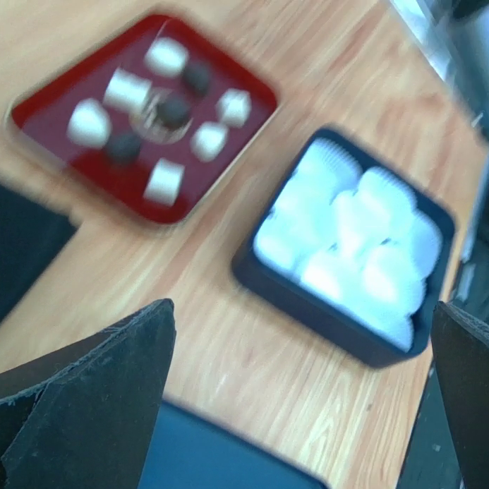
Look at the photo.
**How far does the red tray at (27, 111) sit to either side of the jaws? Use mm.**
232 mm left

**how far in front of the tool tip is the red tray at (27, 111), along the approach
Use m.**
about 0.253 m

